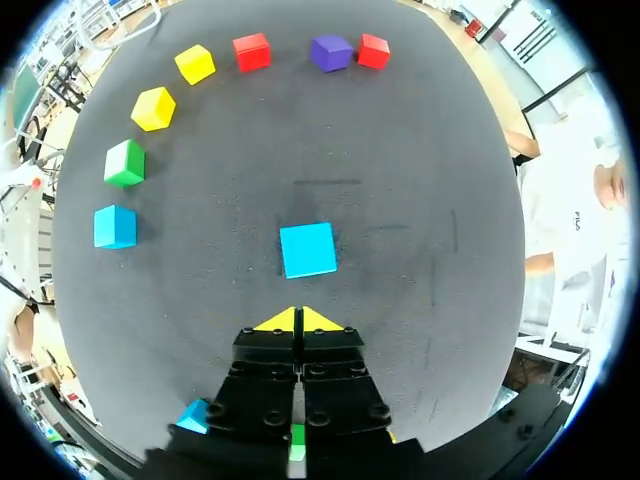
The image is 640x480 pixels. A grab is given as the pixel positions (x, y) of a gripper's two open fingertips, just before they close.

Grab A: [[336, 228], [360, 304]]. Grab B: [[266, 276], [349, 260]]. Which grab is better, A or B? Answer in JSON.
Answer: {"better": "B", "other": "finger_hits_object"}

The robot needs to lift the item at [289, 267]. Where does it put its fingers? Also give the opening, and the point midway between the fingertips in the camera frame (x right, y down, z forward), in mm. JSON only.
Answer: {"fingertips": [[267, 253], [343, 246]], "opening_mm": 52, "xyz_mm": [-1, 12, 143]}

